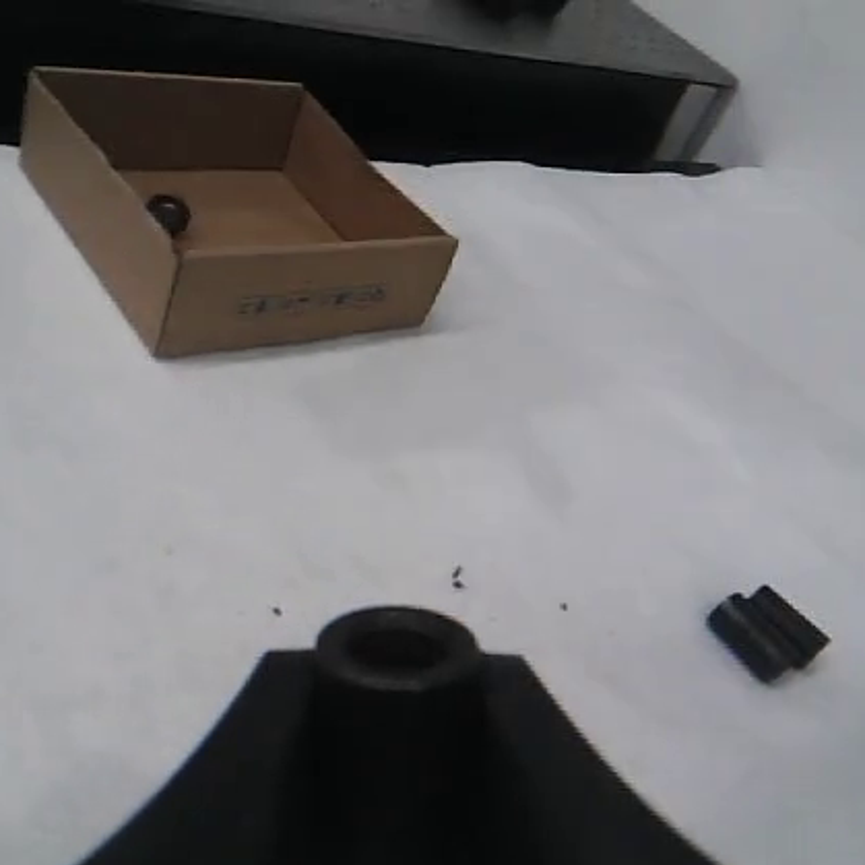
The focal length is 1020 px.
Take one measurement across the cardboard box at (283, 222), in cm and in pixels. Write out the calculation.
Physical size ≈ 18.3 cm
Edges: (50, 208), (446, 233)
Size in pixels = sqrt((446 - 50)^2 + (233 - 208)^2) = 397 px
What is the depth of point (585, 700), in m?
0.357
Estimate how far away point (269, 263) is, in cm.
41.0
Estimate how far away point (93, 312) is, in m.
0.428
